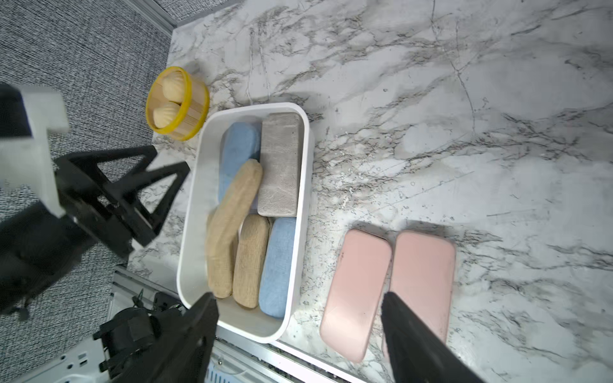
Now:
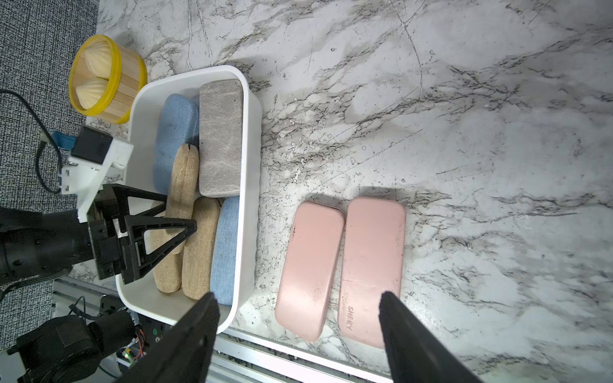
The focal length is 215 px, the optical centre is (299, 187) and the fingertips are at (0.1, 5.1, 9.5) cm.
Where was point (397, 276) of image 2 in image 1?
[444, 312]
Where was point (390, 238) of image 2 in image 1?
[438, 274]
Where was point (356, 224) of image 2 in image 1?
[404, 256]
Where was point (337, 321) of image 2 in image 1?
[380, 347]
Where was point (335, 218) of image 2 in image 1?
[383, 248]
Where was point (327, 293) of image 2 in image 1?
[372, 318]
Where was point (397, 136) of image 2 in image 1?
[448, 176]
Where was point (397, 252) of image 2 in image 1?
[445, 288]
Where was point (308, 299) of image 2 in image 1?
[354, 322]
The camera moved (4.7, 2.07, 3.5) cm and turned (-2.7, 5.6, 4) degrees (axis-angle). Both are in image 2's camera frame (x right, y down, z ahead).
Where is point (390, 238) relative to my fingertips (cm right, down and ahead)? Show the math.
Match in image 1: (438, 274)
Lens distortion: small
Without the rotation = (438, 274) rotated by (2.7, -5.6, -4) degrees = (413, 250)
Parallax in x = 413 - 390 = 23 px
Pixels from centre = 413 - 299 = 114 px
Depth = (focal length * move right - pixels from centre * move ahead) / parallax = (215 * 4.7 - 114 * 3.5) / 23 = (1010.5 - 399) / 23 = 611.5 / 23 = 26.6 cm
Right of the camera: about 11.3 cm
Down from the camera: about 6.0 cm
From the fingertips = (right, down, depth) - fingertips = (11.3, 6.0, 26.6) - (0.1, 5.1, 9.5) = (11.2, 0.9, 17.1) cm
Would closing now pinch that exact spot? no
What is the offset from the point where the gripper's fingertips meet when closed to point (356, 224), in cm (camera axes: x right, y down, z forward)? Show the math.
Match in image 1: (404, 256)
Lens distortion: small
Without the rotation = (404, 256) rotated by (2.7, -5.6, -4) degrees = (382, 236)
Parallax in x = 382 - 356 = 26 px
Pixels from centre = 382 - 299 = 83 px
Depth = (focal length * move right - pixels from centre * move ahead) / parallax = (215 * 4.7 - 83 * 3.5) / 26 = (1010.5 - 290.5) / 26 = 720 / 26 = 27.7 cm
Right of the camera: about 7.4 cm
Down from the camera: about 4.5 cm
From the fingertips = (right, down, depth) - fingertips = (7.4, 4.5, 27.7) - (0.1, 5.1, 9.5) = (7.3, -0.6, 18.2) cm
Would closing now pinch that exact spot? no
